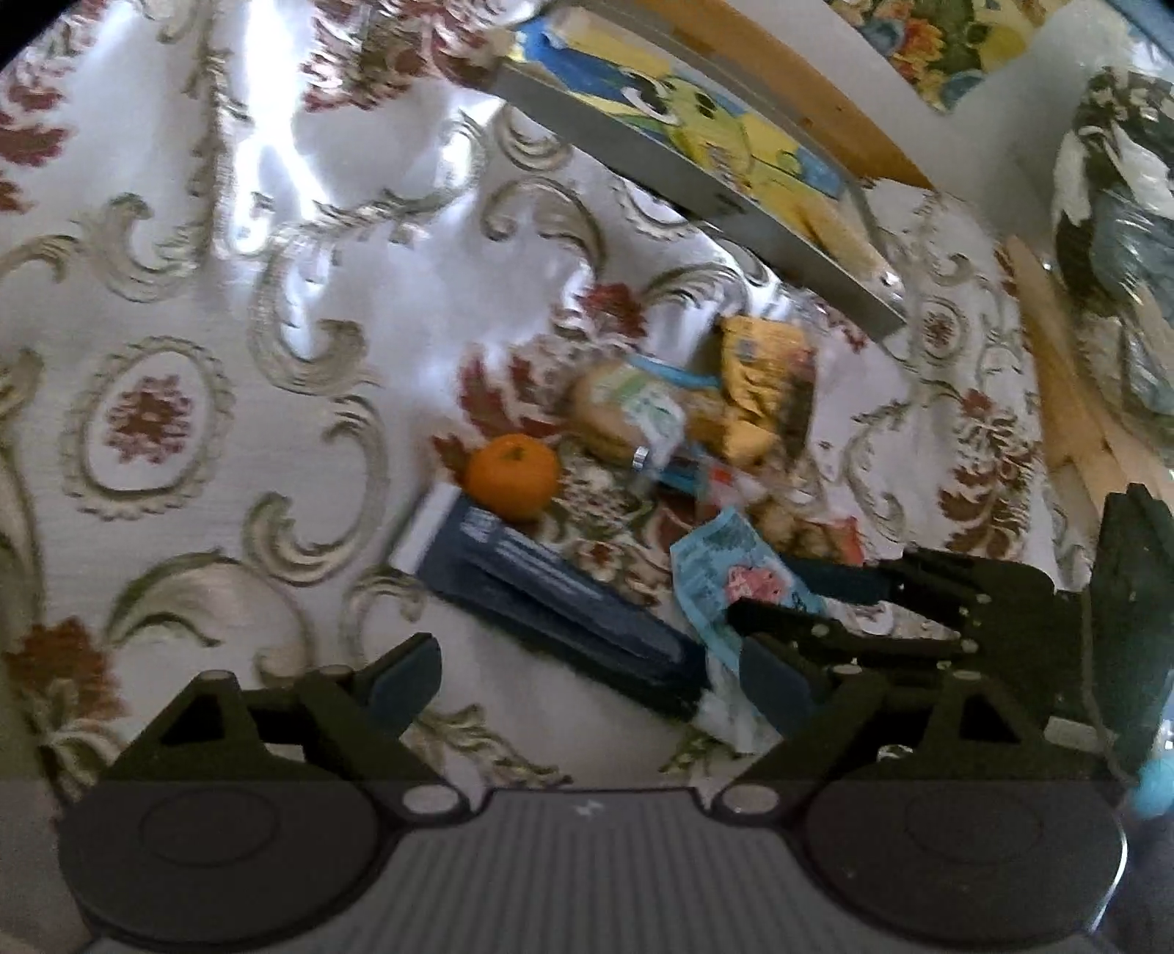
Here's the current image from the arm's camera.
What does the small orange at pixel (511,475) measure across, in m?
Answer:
approximately 0.037 metres
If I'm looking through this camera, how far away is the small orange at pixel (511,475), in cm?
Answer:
approximately 21.6 centimetres
